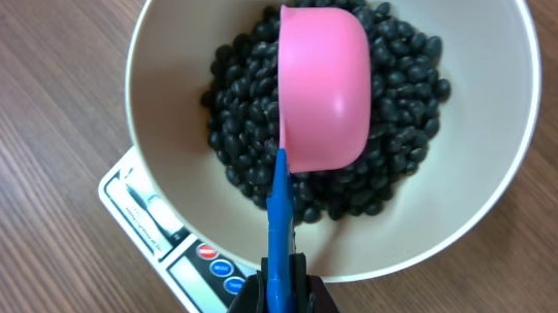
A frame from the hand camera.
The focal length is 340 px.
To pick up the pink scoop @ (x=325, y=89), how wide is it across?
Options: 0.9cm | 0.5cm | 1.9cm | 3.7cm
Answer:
3.7cm
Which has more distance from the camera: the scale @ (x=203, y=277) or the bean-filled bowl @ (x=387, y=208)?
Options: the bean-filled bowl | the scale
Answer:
the scale
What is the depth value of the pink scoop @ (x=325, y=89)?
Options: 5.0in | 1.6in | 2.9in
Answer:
5.0in
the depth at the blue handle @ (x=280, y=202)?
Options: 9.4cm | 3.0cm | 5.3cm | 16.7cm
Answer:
9.4cm
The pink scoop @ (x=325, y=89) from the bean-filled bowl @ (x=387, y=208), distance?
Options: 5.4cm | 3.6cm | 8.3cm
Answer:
8.3cm
